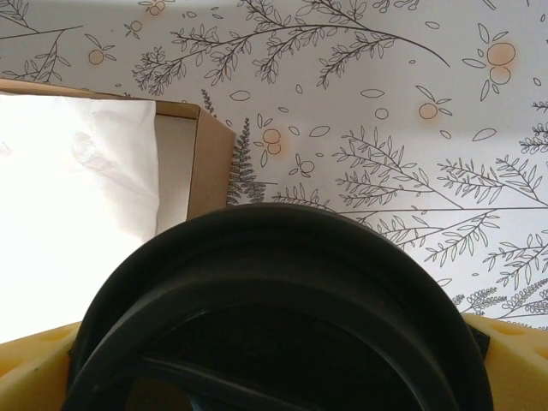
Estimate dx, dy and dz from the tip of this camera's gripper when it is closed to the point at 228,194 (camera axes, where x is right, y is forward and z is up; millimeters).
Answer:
(-27, 84, 41)

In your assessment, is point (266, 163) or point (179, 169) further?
point (266, 163)

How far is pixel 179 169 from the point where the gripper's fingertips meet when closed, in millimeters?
65

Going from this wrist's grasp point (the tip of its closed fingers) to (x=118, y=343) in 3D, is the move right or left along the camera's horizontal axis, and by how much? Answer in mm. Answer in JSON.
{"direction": "left", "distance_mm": 29}

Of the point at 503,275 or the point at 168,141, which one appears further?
the point at 503,275

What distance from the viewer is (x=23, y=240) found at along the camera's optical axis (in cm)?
14.4

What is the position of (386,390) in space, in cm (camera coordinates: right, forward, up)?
(1.9, 5.7, -3.2)

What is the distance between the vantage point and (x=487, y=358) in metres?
0.076

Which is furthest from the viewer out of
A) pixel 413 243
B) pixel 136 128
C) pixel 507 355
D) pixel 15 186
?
pixel 413 243

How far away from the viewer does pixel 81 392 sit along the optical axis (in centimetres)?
6.0

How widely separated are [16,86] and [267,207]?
0.133 metres

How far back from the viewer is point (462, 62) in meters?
0.163

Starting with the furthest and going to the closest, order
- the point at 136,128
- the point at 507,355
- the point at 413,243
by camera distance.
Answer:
1. the point at 413,243
2. the point at 136,128
3. the point at 507,355

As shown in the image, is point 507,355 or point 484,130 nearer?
point 507,355

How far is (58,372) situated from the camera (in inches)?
2.79

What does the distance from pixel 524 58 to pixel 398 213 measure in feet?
0.313

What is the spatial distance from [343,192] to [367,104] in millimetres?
46

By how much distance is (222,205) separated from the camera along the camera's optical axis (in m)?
0.167

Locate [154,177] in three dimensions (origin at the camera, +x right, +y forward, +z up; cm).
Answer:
(-4.3, 11.8, 1.0)

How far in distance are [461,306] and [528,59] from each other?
12.5 centimetres

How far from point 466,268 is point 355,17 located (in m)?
0.138

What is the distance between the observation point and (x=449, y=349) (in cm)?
6.4

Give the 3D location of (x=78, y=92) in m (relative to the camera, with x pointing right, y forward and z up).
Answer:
(-0.075, 0.125, 0.042)

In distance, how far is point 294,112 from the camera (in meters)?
0.172

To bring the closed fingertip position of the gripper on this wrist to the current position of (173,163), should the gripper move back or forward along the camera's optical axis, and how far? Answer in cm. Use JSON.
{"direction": "forward", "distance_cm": 2.4}

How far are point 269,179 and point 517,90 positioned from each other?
0.129m

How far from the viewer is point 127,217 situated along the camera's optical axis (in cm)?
12.4
